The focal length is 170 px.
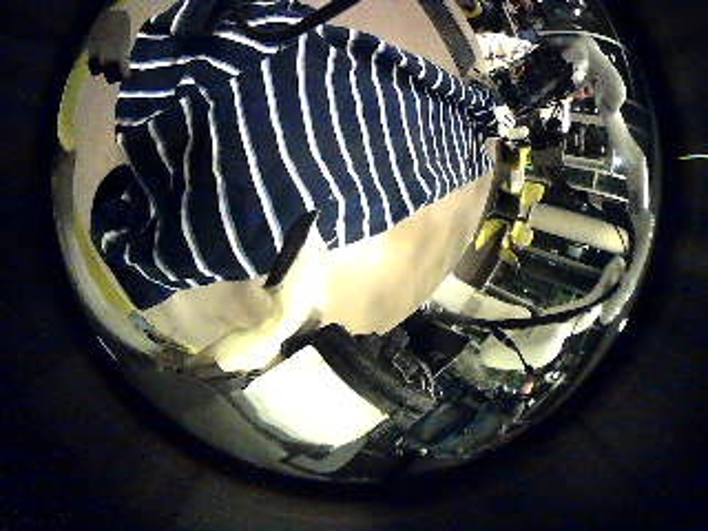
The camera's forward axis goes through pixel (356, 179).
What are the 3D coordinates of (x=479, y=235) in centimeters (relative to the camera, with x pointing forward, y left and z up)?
(220.9, -195.0, -90.1)

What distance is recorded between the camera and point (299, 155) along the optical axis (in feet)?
0.452

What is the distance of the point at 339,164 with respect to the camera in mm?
158

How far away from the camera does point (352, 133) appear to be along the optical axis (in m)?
0.165

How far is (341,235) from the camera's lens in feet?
0.507

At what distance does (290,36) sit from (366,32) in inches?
4.30

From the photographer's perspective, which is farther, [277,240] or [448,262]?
[448,262]

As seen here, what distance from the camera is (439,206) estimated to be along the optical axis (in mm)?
268

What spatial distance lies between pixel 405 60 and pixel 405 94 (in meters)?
0.043

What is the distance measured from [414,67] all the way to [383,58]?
3.8cm

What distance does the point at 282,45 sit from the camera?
0.105m

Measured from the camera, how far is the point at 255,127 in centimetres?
11.8

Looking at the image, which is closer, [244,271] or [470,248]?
[244,271]

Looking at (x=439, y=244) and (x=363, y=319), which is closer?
(x=363, y=319)

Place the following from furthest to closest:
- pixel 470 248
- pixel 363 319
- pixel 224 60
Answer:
pixel 470 248
pixel 363 319
pixel 224 60

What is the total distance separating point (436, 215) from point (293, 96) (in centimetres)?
27.4

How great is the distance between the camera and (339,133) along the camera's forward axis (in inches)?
6.24

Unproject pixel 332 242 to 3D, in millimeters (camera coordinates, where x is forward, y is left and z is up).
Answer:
(151, 22, -59)

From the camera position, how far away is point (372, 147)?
6.96 inches

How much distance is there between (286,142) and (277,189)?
0.130ft

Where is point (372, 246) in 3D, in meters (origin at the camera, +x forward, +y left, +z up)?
(0.208, -0.021, -0.088)

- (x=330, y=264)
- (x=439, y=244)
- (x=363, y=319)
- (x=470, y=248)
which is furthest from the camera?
(x=470, y=248)

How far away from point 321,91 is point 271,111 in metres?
0.050
